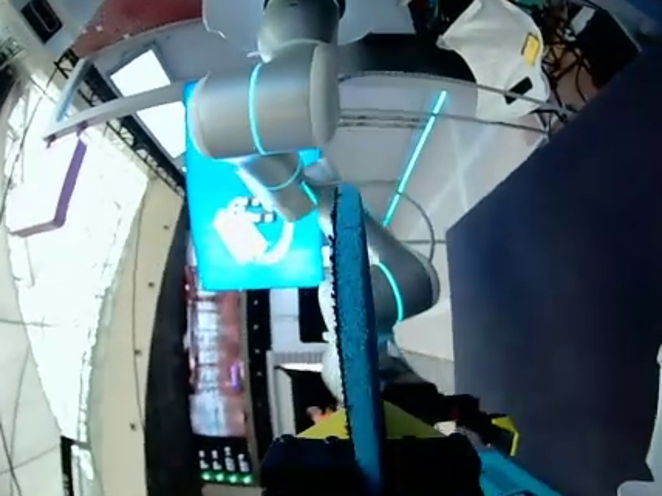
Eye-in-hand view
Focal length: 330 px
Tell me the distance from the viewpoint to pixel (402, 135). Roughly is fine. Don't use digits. three hundred eighty-seven centimetres
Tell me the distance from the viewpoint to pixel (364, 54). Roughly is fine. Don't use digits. one hundred sixty-four centimetres
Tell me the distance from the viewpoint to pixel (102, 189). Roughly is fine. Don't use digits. four hundred thirty-nine centimetres
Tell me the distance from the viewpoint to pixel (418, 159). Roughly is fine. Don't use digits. four hundred twenty-four centimetres
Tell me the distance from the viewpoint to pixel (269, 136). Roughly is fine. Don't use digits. thirty-six centimetres
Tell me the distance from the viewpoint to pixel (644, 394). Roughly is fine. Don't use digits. twenty-three centimetres
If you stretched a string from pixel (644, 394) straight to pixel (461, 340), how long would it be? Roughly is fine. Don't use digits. sixty-seven centimetres
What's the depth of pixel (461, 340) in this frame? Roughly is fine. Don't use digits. eighty-nine centimetres
